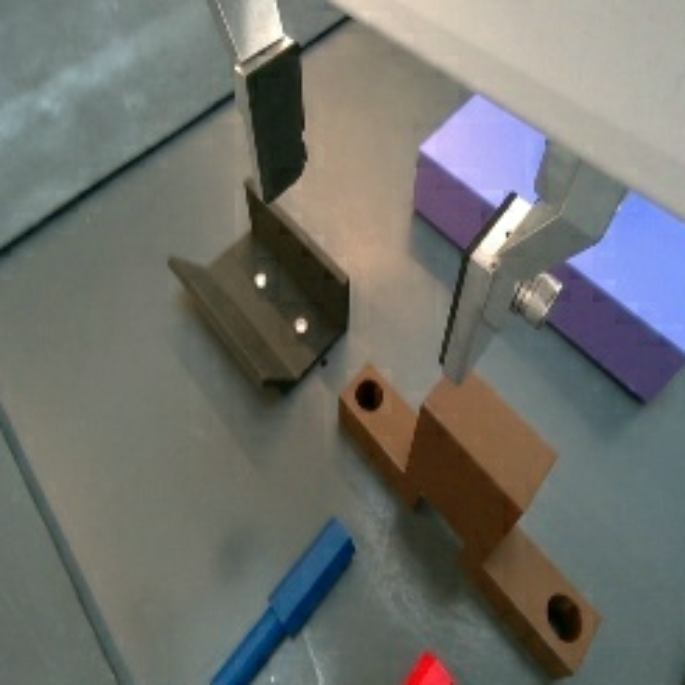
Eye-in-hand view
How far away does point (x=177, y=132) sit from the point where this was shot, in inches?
18.5 in

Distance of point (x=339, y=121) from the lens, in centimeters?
47.9 cm

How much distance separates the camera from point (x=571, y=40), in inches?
2.4 in

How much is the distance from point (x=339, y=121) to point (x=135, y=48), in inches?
8.5 in

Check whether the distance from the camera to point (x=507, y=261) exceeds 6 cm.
yes

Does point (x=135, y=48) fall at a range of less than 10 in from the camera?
no

